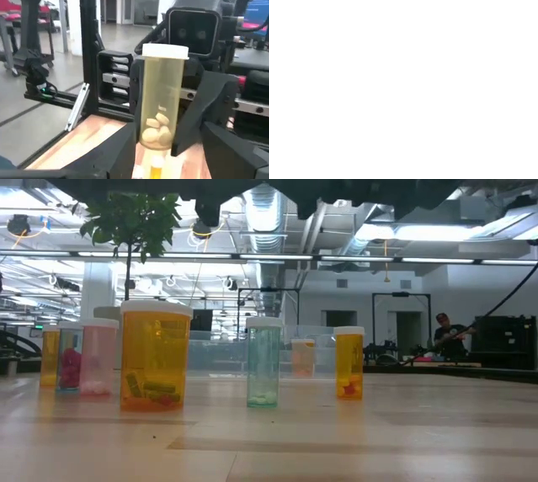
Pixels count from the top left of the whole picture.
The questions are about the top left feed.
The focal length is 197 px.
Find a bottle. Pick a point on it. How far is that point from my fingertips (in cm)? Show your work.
Where the fingertips would meet: pixel (166, 129), depth: about 10.9 cm
Bottle: pixel (162, 100), depth: about 11.2 cm
Forward = object depth - fingertip depth = 11.2 - 10.9 = 0.3 cm
Right of the fingertips: about -0.2 cm
Down from the fingertips: about -1.6 cm
Distance = sqrt(forward^2 + right^2 + down^2) = sqrt(0.3^2 + (-0.2)^2 + (-1.6)^2) = 1.6 cm
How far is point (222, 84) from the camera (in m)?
0.156
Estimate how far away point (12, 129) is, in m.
1.883
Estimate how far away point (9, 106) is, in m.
2.285
